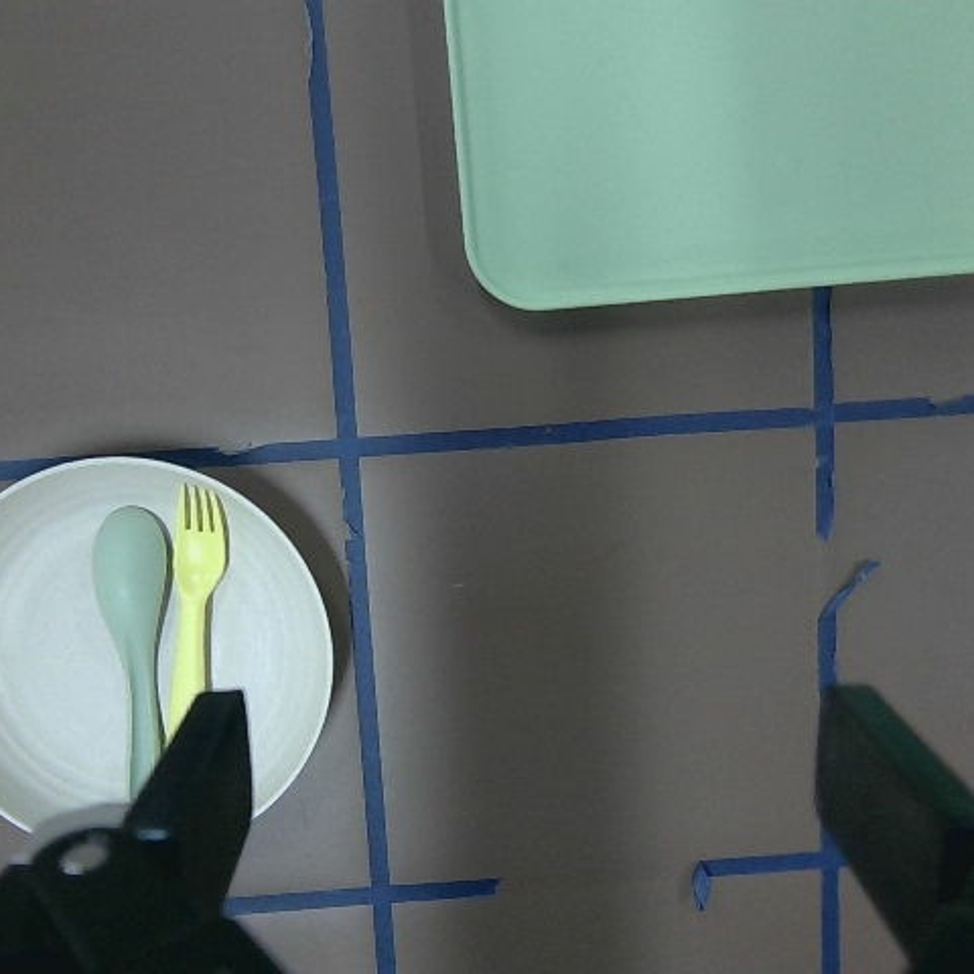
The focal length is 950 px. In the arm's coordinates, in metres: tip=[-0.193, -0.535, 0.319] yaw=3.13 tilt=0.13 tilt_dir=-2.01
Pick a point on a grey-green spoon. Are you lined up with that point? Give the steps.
Grey-green spoon: at (132, 557)
Spot straight below the gripper: (468, 502)
Error right in the picture ≈ -0.169 m
Error up in the picture ≈ -0.024 m
Picture right, in the arm's axes = (cos(yaw), sin(yaw)) = (cos(3.13), sin(3.13)) = (-1.000, 0.012)
Picture up, in the arm's axes = (-sin(yaw), cos(yaw)) = (-0.012, -1.000)
Move = error right × picture right + error up × picture up = -0.169 × (-1.000, 0.012) + (-0.024) × (-0.012, -1.000) = (0.169, 0.022) m
Target = tip + move = (-0.193, -0.535) + (0.169, 0.022) = (-0.024, -0.513) m
Distance to move = √(0.169² + 0.022²) = 0.170 m
Lined up (within 0.02 m)? 0.170 ≥ 0.02, so no
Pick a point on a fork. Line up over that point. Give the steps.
Fork: at (199, 546)
Spot straight below the gripper: (468, 502)
Error right in the picture ≈ -0.133 m
Error up in the picture ≈ -0.019 m
Picture right, in the arm's axes = (cos(yaw), sin(yaw)) = (cos(3.13), sin(3.13)) = (-1.000, 0.012)
Picture up, in the arm's axes = (-sin(yaw), cos(yaw)) = (-0.012, -1.000)
Move = error right × picture right + error up × picture up = -0.133 × (-1.000, 0.012) + (-0.019) × (-0.012, -1.000) = (0.133, 0.017) m
Target = tip + move = (-0.193, -0.535) + (0.133, 0.017) = (-0.060, -0.518) m
Distance to move = √(0.133² + 0.017²) = 0.134 m
Lined up to begin with (within 0.02 m)? 0.134 ≥ 0.02, so no
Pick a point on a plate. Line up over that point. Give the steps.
Plate: at (21, 670)
Spot straight below the gripper: (468, 502)
Error right in the picture ≈ -0.229 m
Error up in the picture ≈ -0.083 m
Picture right, in the arm's axes = (cos(yaw), sin(yaw)) = (cos(3.13), sin(3.13)) = (-1.000, 0.012)
Picture up, in the arm's axes = (-sin(yaw), cos(yaw)) = (-0.012, -1.000)
Move = error right × picture right + error up × picture up = -0.229 × (-1.000, 0.012) + (-0.083) × (-0.012, -1.000) = (0.230, 0.080) m
Target = tip + move = (-0.193, -0.535) + (0.230, 0.080) = (0.037, -0.455) m
Distance to move = √(0.230² + 0.080²) = 0.244 m
Lined up to begin with (within 0.02 m)? 0.244 ≥ 0.02, so no
